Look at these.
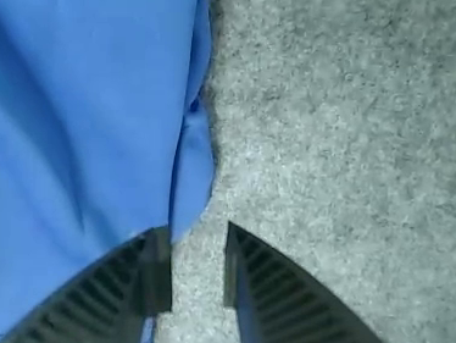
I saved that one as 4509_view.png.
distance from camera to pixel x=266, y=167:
22 centimetres.
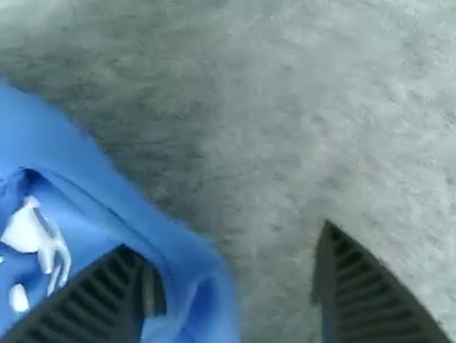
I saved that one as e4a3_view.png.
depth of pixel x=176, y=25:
21 centimetres.
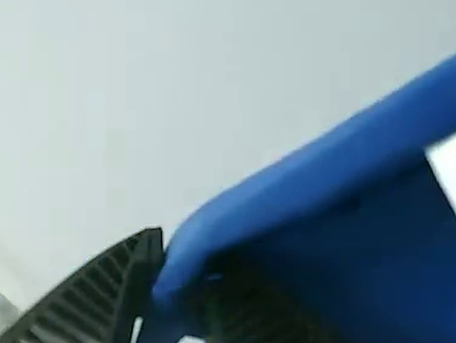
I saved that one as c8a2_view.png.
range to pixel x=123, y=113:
54 centimetres.
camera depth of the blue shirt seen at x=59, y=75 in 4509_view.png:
16 centimetres.
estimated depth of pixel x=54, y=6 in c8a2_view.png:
50 centimetres.
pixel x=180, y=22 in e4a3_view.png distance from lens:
21 centimetres.
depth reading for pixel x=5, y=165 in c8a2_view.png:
56 centimetres.
